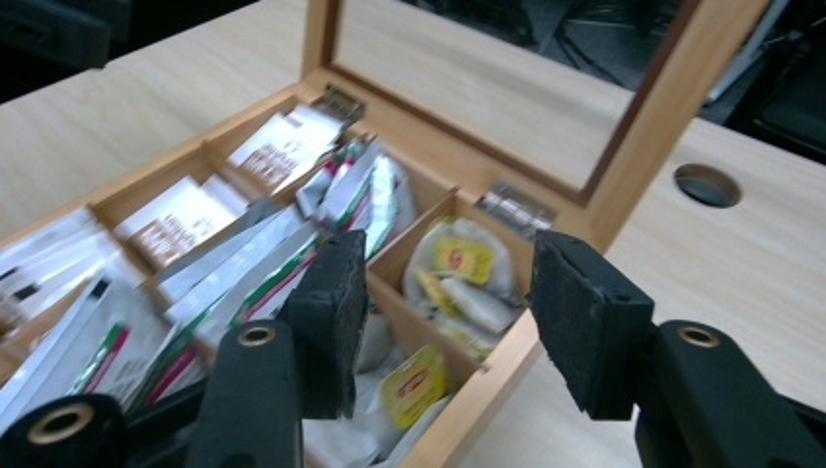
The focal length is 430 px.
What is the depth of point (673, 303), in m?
0.268
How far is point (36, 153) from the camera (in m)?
0.364
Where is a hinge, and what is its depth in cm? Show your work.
Position in the image: (505, 201)
Edge pixels: (508, 225), (527, 195)
Apparent size = sqrt((527 - 508)^2 + (225 - 195)^2) = 36 px
Real size ≈ 1.8 cm
Distance from the camera = focal length * real size / apparent size = 430 * 1.8 / 36 = 21.5 cm
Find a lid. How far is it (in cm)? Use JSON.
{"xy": [577, 133], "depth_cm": 37.4}
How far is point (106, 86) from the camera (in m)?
0.426
